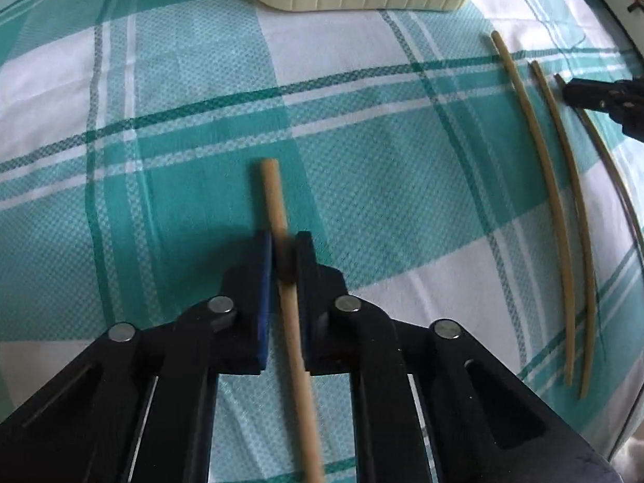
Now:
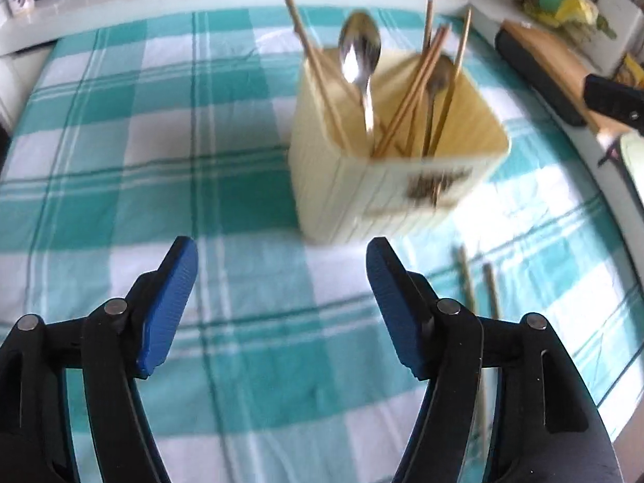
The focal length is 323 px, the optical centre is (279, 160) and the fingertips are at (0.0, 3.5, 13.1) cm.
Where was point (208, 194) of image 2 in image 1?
out of view
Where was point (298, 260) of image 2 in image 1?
[247, 27]
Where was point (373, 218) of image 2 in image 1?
out of view
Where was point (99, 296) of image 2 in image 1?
out of view
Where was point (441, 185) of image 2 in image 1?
out of view
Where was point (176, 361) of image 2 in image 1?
[45, 200]
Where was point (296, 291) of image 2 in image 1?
[243, 67]
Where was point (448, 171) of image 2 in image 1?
out of view
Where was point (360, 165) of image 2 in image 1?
out of view
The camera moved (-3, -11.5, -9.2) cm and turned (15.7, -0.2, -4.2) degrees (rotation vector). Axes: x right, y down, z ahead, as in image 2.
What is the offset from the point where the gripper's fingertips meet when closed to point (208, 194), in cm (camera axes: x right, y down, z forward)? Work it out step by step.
In image 1: out of view, so can't triangulate
Depth ~ 31.0 cm
Right of the camera ~ -7.0 cm
Down from the camera ~ 3.4 cm
Offset = (right, down, depth) - fingertips = (-7.0, 3.4, 31.0) - (0.0, 3.5, 13.1) = (-7.0, -0.1, 17.9) cm
Is that point where the fingertips would close? no
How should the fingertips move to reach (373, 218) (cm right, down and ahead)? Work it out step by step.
In image 1: out of view, so can't triangulate
Depth ~ 24.4 cm
Right of the camera ~ 7.4 cm
Down from the camera ~ 4.6 cm
Offset = (right, down, depth) - fingertips = (7.4, 4.6, 24.4) - (0.0, 3.5, 13.1) = (7.4, 1.1, 11.3) cm
Is that point where the fingertips would close? no
